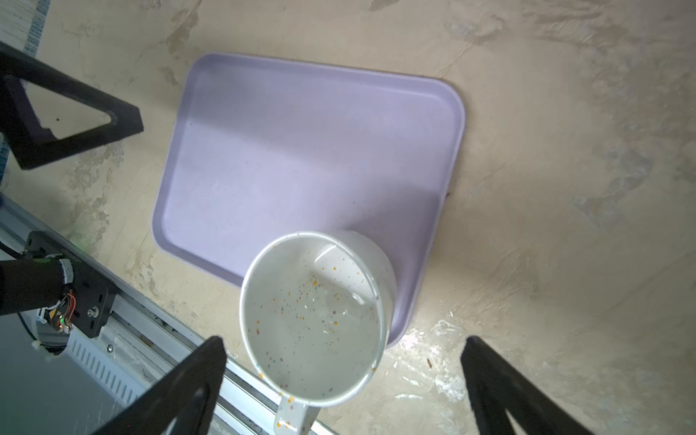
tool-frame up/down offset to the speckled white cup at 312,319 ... down 8.3 centimetres
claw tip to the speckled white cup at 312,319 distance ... 12.4 centimetres
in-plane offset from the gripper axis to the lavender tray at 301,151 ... left 4.0 centimetres / up 2.9 centimetres
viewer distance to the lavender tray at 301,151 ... 24.9 centimetres
